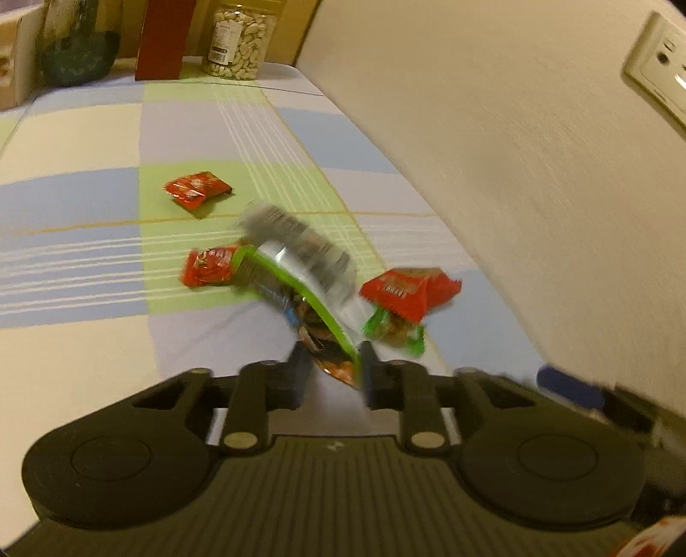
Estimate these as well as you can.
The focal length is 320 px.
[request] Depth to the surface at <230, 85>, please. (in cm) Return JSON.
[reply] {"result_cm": 39.2}
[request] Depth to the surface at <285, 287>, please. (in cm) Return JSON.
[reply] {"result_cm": 17.7}
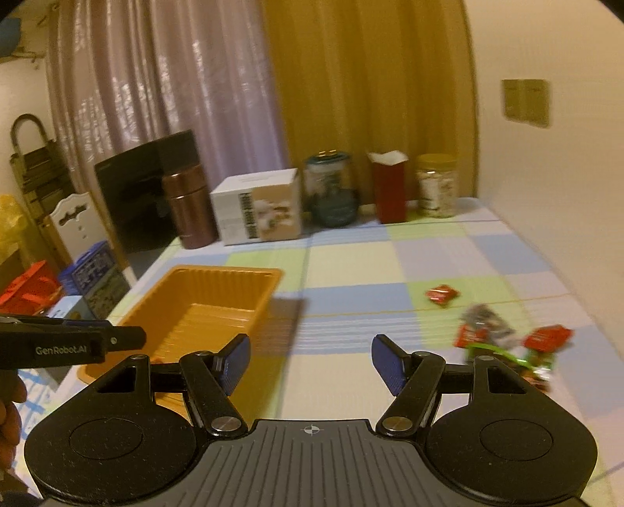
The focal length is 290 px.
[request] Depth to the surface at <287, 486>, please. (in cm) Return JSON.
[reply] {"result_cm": 4.0}
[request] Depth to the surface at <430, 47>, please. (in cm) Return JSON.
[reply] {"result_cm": 51.6}
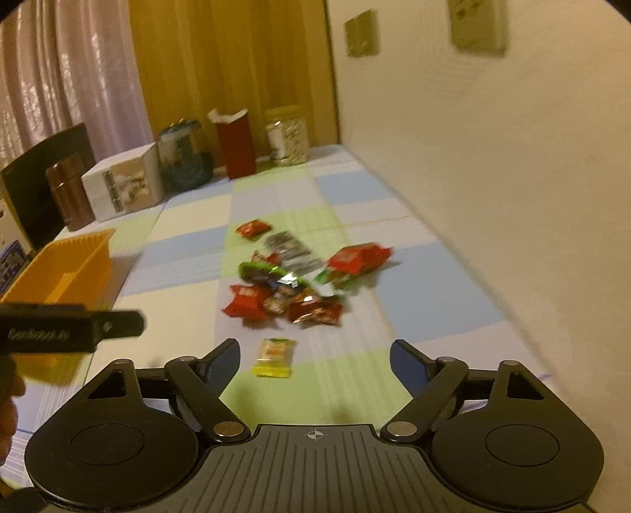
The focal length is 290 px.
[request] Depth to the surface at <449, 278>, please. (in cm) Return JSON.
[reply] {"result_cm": 31.3}
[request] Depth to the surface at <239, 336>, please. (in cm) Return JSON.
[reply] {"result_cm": 28.8}
